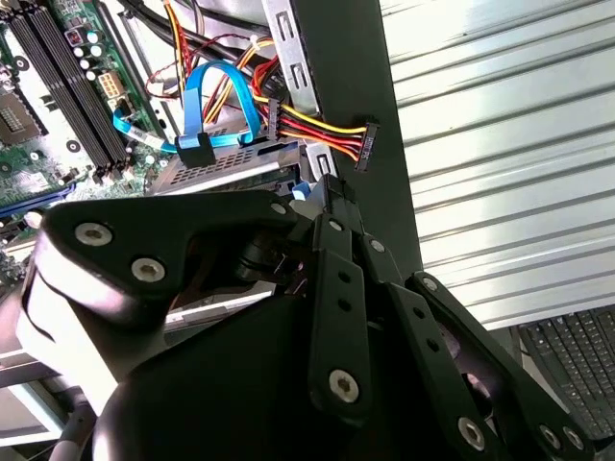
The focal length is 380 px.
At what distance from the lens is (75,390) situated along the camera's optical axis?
579 millimetres

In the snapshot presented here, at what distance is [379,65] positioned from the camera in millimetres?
179

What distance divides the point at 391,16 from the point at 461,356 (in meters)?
0.31

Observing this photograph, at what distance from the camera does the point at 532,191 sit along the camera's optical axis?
16.39 inches

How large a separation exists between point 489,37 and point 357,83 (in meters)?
0.23

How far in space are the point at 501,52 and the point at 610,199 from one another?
22.4 cm

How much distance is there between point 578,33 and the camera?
0.33 m

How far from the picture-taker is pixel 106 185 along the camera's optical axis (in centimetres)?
38.1

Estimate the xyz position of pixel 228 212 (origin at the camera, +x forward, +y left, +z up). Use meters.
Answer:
(0.100, 0.021, 0.004)

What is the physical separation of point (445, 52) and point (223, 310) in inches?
11.53

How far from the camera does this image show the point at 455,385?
0.251ft

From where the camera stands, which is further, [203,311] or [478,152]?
[478,152]

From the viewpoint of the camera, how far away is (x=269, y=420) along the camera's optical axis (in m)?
0.06

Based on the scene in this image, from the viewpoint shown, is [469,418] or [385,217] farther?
[385,217]

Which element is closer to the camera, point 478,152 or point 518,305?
point 478,152

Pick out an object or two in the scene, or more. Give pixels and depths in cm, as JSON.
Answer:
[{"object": "ribbed table", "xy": [490, 126], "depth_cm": 37.7}]

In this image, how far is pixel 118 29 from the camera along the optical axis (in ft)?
1.03

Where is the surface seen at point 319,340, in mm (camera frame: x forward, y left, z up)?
(72, -2, -21)
